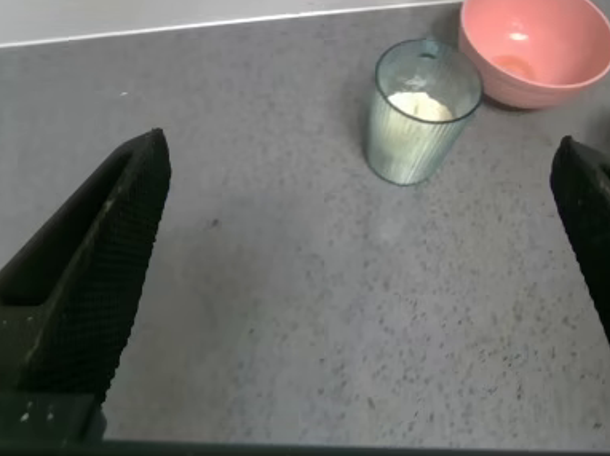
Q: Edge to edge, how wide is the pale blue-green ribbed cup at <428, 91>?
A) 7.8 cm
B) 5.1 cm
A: A
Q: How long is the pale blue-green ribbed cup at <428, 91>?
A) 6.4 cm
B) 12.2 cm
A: B
